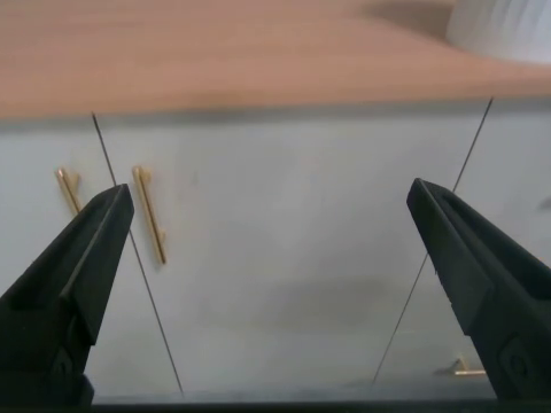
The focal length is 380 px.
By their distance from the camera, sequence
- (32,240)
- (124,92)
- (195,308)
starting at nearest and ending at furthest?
(124,92) → (32,240) → (195,308)

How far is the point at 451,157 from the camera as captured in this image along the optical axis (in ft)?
1.441

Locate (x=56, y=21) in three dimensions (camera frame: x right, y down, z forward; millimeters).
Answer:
(-348, -296, 563)

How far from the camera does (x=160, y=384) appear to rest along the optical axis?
78.0cm

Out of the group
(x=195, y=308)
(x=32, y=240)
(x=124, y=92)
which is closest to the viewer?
(x=124, y=92)

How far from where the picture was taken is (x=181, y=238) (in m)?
0.482

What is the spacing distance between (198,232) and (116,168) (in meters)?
0.132

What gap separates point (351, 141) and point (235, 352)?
1.587 ft

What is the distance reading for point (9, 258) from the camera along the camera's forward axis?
0.478m

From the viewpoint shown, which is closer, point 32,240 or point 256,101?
point 256,101

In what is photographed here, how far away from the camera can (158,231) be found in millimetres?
447

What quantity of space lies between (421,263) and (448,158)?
0.607 ft

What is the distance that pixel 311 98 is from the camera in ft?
1.181

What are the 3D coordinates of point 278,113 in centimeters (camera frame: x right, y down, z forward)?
(0.2, -9.3, 37.5)

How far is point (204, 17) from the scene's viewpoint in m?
0.576

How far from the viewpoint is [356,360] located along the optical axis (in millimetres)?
763

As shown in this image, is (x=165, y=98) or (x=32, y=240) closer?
(x=165, y=98)

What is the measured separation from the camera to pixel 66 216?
17.17 inches

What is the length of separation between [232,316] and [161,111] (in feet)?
1.243

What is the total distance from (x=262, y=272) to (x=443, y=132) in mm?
296

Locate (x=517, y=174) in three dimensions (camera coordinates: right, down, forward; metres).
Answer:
(0.290, -0.038, 0.471)

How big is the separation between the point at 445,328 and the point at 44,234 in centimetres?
69.7

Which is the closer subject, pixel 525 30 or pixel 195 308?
pixel 525 30
